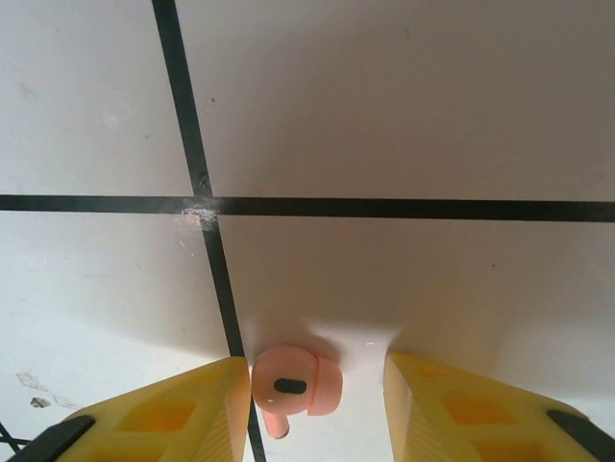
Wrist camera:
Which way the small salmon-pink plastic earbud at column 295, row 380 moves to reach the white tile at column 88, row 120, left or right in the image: left.
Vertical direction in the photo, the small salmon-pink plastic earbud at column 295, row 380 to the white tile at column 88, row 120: up.
